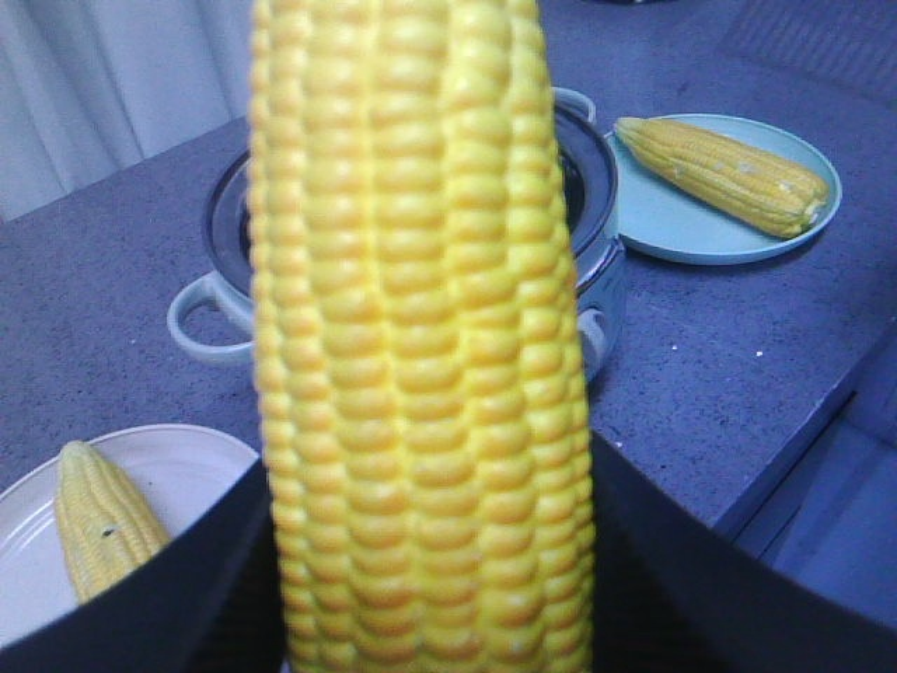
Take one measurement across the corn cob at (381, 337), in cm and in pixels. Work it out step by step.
Physical span ≈ 4.5 cm
Edge pixels: (257, 345), (577, 327)
Span in pixels = √((577 - 257)² + (345 - 327)²) = 321 px
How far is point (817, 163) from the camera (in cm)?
55.4
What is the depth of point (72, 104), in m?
0.65
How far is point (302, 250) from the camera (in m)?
0.09
